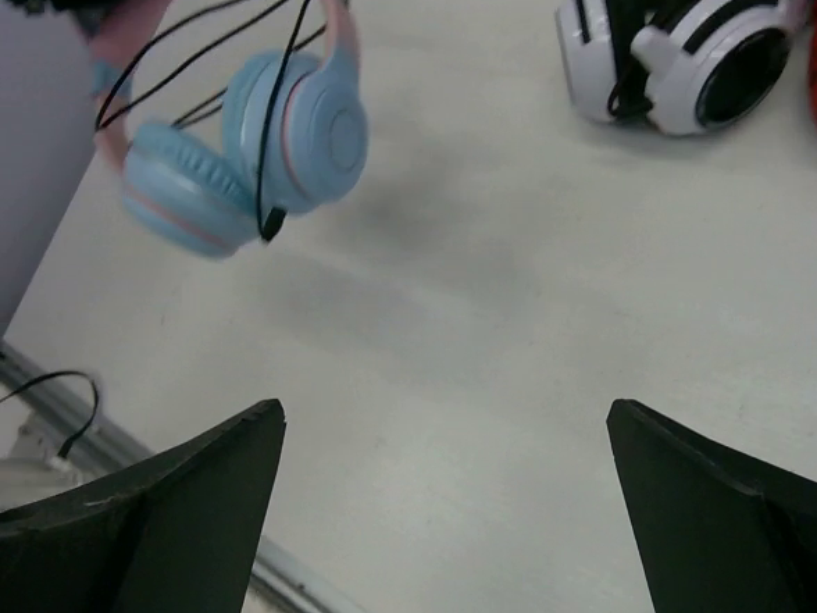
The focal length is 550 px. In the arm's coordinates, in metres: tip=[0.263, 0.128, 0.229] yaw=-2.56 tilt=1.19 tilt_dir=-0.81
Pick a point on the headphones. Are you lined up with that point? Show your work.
Headphones: at (687, 60)
Going straight down, the gripper lands at: (600, 464)
Gap right in the image ≈ 0.087 m
Gap up in the image ≈ 0.223 m
Image right, in the arm's axes = (cos(yaw), sin(yaw)) = (cos(-2.56), sin(-2.56)) = (-0.836, -0.549)
Image up, in the arm's axes = (-sin(yaw), cos(yaw)) = (0.549, -0.836)
Move = gap right × image right + gap up × image up = 0.087 × (-0.836, -0.549) + 0.223 × (0.549, -0.836) = (0.050, -0.234) m
Goal = tip + move = (0.263, 0.128) + (0.050, -0.234) = (0.313, -0.106) m
Distance to move = √(0.050² + (-0.234)²) = 0.239 m
Lined up (within 0.02 m)? 0.239 ≥ 0.02, so no
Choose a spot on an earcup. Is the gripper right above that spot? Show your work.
Earcup: at (184, 191)
Going straight down, the gripper lands at: (600, 464)
Gap right in the image ≈ -0.156 m
Gap up in the image ≈ 0.127 m
Image right, in the arm's axes = (cos(yaw), sin(yaw)) = (cos(-2.56), sin(-2.56)) = (-0.836, -0.549)
Image up, in the arm's axes = (-sin(yaw), cos(yaw)) = (0.549, -0.836)
Move = gap right × image right + gap up × image up = -0.156 × (-0.836, -0.549) + 0.127 × (0.549, -0.836) = (0.200, -0.021) m
Goal = tip + move = (0.263, 0.128) + (0.200, -0.021) = (0.463, 0.107) m
Distance to move = √(0.200² + (-0.021)²) = 0.201 m
Lined up (within 0.02 m)? 0.201 ≥ 0.02, so no
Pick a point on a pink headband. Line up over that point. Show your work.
Pink headband: at (125, 32)
Going straight down, the gripper lands at: (600, 464)
Gap right in the image ≈ -0.228 m
Gap up in the image ≈ 0.256 m
Image right, in the arm's axes = (cos(yaw), sin(yaw)) = (cos(-2.56), sin(-2.56)) = (-0.836, -0.549)
Image up, in the arm's axes = (-sin(yaw), cos(yaw)) = (0.549, -0.836)
Move = gap right × image right + gap up × image up = -0.228 × (-0.836, -0.549) + 0.256 × (0.549, -0.836) = (0.331, -0.089) m
Goal = tip + move = (0.263, 0.128) + (0.331, -0.089) = (0.594, 0.039) m
Distance to move = √(0.331² + (-0.089)²) = 0.343 m
Lined up already (within 0.02 m)? 0.343 ≥ 0.02, so no
